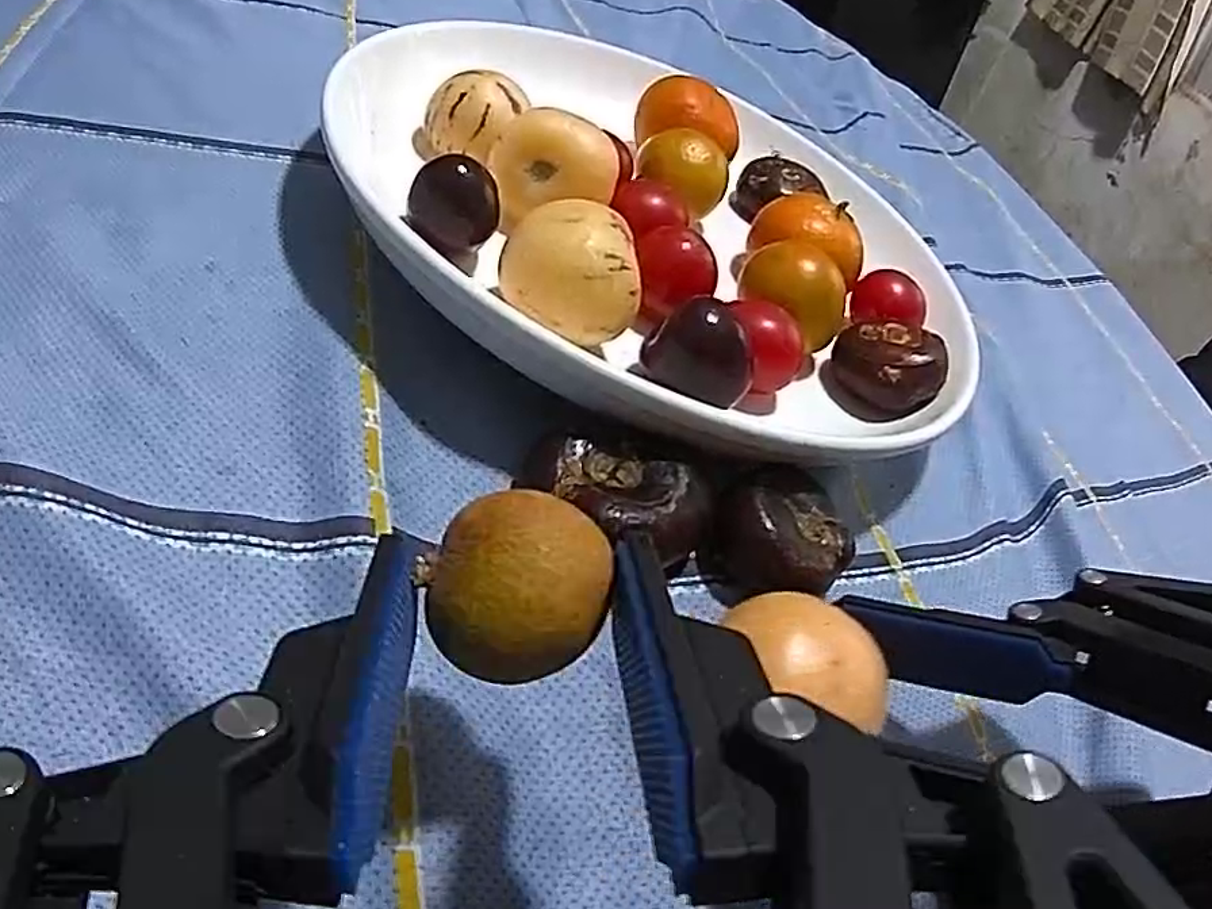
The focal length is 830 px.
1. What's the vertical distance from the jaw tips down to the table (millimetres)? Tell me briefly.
The tips are 45 millimeters up.
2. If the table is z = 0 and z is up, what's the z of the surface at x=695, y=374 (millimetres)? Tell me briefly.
Its height is 27 millimeters.
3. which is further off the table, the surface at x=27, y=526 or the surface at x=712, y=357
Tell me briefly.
It's the surface at x=712, y=357.
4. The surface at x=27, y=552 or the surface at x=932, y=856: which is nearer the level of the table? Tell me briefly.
The surface at x=27, y=552 is lower.
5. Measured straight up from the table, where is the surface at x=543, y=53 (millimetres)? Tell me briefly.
It's 29 millimeters up.
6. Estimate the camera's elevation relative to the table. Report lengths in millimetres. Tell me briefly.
It's 152 millimeters up.
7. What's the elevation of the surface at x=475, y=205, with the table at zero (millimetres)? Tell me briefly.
Its height is 31 millimeters.
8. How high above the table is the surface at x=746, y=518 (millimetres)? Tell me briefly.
Its height is 17 millimeters.
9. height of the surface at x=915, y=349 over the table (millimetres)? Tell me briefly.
Its height is 33 millimeters.
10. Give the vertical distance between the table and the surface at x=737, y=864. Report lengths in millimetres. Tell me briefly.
Its height is 84 millimeters.
